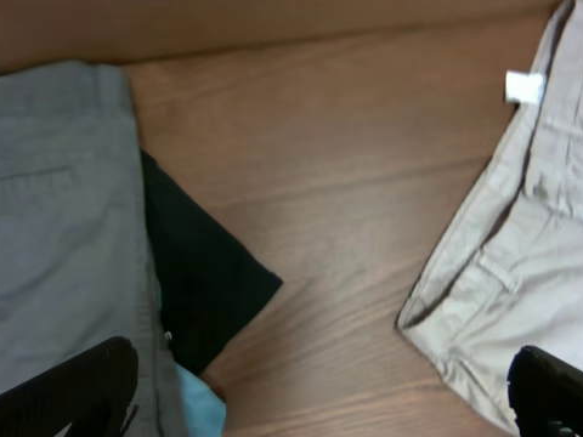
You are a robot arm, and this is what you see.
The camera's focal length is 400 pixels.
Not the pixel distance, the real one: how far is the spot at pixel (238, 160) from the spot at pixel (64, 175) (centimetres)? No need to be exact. I'd say 16 cm.
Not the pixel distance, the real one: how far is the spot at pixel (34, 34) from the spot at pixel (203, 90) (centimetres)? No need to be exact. I'd say 15 cm.
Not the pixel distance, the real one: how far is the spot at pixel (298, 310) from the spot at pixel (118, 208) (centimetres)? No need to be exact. I'd say 19 cm.
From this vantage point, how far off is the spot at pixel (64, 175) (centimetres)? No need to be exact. About 36 cm from the camera.
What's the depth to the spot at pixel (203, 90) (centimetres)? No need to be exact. 43 cm, roughly.
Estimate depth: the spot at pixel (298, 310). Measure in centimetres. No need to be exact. 39 cm or so.
